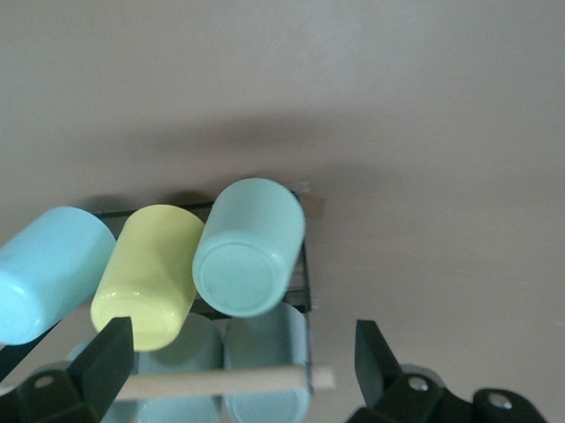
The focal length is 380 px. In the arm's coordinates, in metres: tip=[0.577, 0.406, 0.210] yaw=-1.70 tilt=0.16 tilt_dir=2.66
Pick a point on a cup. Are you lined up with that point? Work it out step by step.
Cup: at (252, 240)
Where the gripper would land: (258, 268)
Gap right in the image ≈ -0.004 m
Gap up in the image ≈ 0.017 m
Image right, in the arm's axes = (cos(yaw), sin(yaw)) = (cos(-1.70), sin(-1.70)) = (-0.129, -0.992)
Image up, in the arm's axes = (-sin(yaw), cos(yaw)) = (0.992, -0.129)
Move = gap right × image right + gap up × image up = -0.004 × (-0.129, -0.992) + 0.017 × (0.992, -0.129) = (0.017, 0.002) m
Target = tip + move = (0.577, 0.406) + (0.017, 0.002) = (0.594, 0.408) m
Distance to move = √(0.017² + 0.002²) = 0.017 m
Lined up (within 0.02 m)? 0.017 < 0.02, so yes
